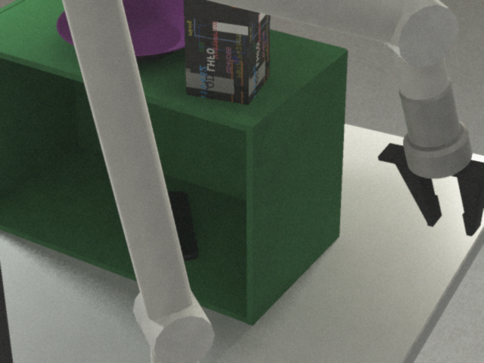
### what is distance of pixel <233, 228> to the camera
About 5.1 ft

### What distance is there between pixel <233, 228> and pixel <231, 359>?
About 0.8 ft

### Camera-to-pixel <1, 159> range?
About 5.2 ft

